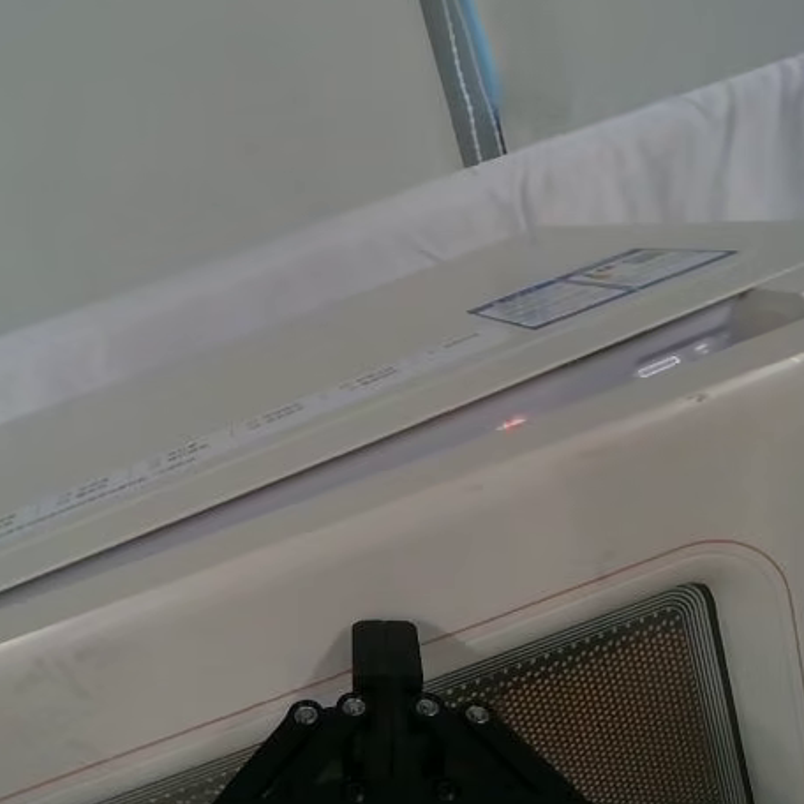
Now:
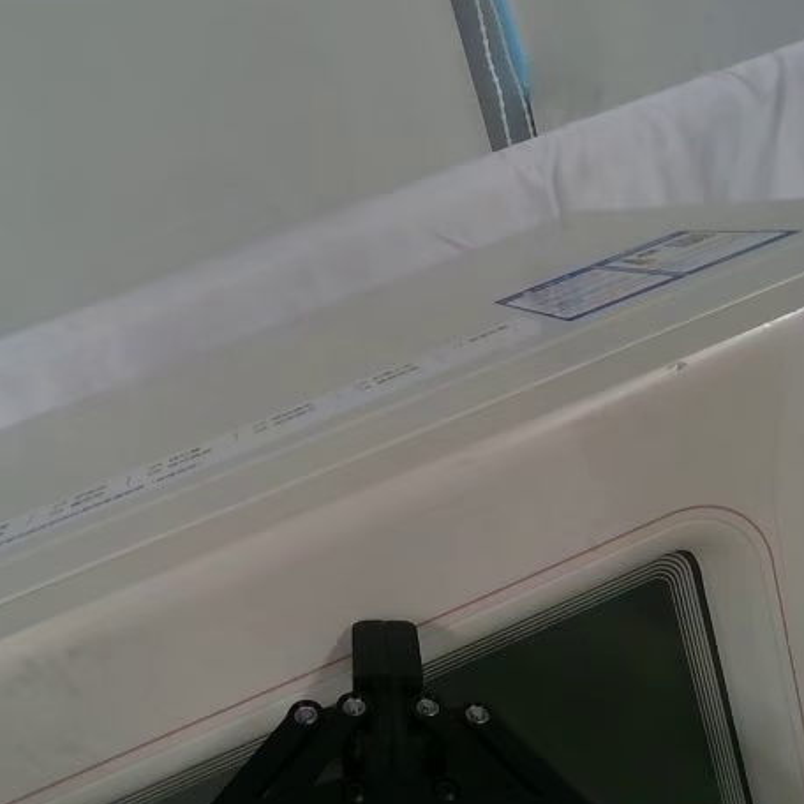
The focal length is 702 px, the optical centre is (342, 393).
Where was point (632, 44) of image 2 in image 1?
[596, 68]
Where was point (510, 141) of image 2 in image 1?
[480, 159]
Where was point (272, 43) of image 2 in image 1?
[252, 58]
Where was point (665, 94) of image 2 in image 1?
[626, 118]
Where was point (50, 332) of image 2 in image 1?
[36, 336]
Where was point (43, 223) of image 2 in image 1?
[24, 229]
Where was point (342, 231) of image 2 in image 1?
[321, 243]
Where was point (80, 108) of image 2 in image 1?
[63, 117]
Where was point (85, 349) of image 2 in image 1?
[71, 353]
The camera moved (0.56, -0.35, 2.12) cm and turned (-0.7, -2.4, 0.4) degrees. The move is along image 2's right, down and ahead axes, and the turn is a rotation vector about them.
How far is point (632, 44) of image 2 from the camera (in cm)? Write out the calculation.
In image 1: (596, 68)
Lens distortion: small
Without the rotation = (596, 68) rotated by (0.7, 2.4, -0.4) degrees = (629, 50)
Disparity in y = 50 - 44 = 6 px, too small to triangulate
Depth by eye ≈ 77.0 cm
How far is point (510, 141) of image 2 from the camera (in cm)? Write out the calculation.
In image 1: (480, 159)
Lens distortion: small
Without the rotation = (480, 159) rotated by (0.7, 2.4, -0.4) degrees = (510, 146)
Disparity in y = 146 - 141 = 5 px, too small to triangulate
Depth by eye ≈ 75.5 cm
